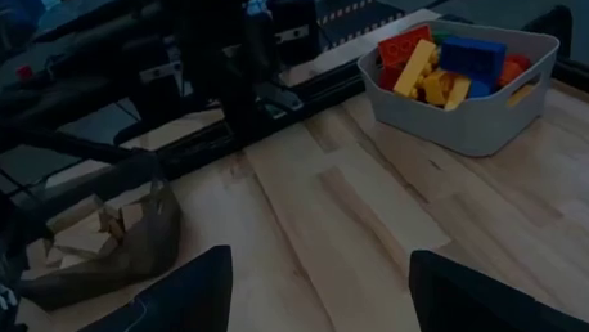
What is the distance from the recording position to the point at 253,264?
1.440 feet

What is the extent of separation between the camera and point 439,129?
1.569 feet

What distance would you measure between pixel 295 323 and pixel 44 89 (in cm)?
83.8

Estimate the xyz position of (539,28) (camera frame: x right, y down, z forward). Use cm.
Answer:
(32.4, -18.1, 56.6)

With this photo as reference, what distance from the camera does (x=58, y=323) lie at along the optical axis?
453 millimetres

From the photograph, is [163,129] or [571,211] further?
[163,129]

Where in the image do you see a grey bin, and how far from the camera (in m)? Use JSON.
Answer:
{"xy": [457, 80], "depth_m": 0.479}

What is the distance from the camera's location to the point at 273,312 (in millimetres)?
385

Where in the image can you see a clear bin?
(103, 241)

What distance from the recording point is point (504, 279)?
13.56 inches

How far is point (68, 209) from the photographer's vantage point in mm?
546

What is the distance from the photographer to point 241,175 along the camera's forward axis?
57.3cm

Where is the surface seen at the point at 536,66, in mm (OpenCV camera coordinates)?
(243, -100, 428)

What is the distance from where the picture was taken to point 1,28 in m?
3.635

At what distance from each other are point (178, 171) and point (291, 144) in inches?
6.82

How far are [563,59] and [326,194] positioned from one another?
0.343 meters

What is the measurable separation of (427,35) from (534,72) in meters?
0.140

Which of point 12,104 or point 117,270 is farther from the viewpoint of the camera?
point 12,104

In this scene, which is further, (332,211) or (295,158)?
(295,158)
